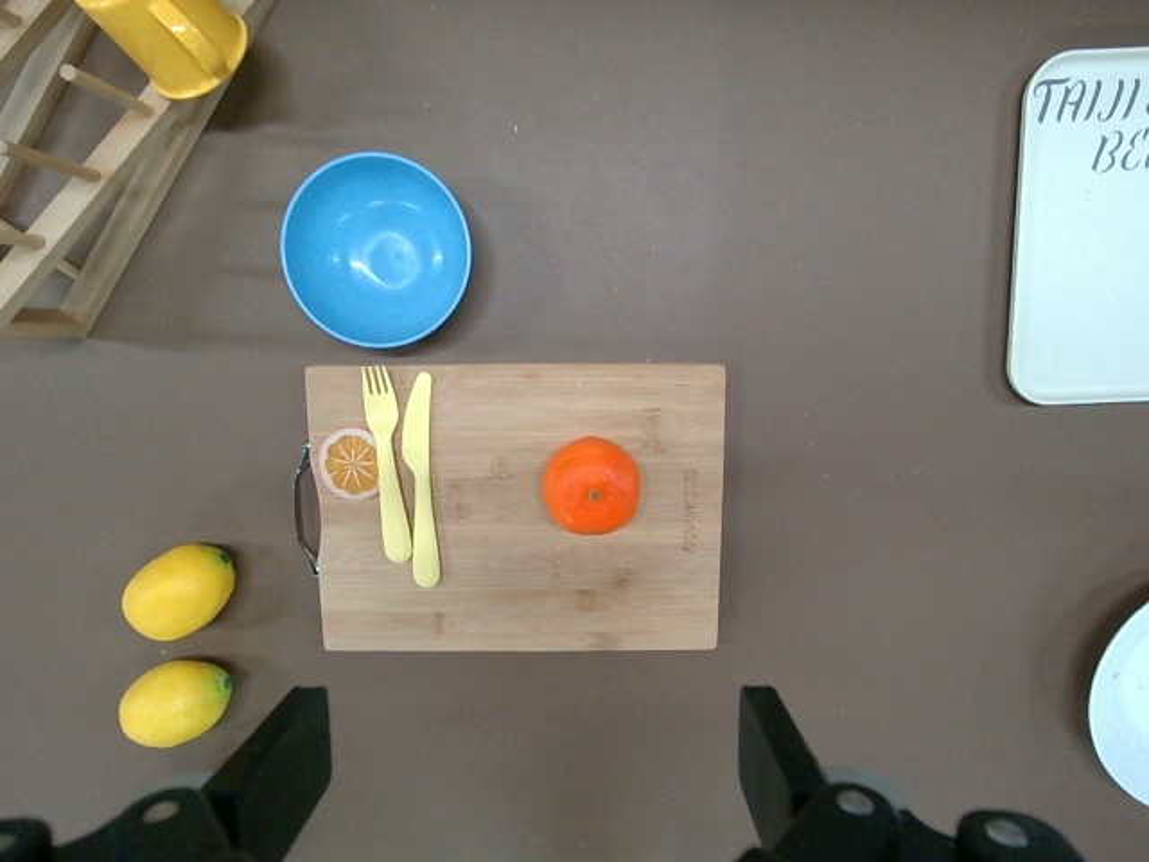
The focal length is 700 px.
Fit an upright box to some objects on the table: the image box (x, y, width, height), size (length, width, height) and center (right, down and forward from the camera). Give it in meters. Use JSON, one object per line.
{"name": "blue bowl", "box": [280, 153, 192, 195], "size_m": [0.131, 0.129, 0.050], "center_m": [-0.142, -0.131, 0.517]}
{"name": "yellow lemon", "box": [122, 544, 113, 97], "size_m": [0.077, 0.061, 0.054], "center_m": [-0.305, 0.123, 0.551]}
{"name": "yellow lemon", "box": [118, 659, 114, 90], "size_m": [0.072, 0.061, 0.055], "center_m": [-0.319, 0.215, 0.564]}

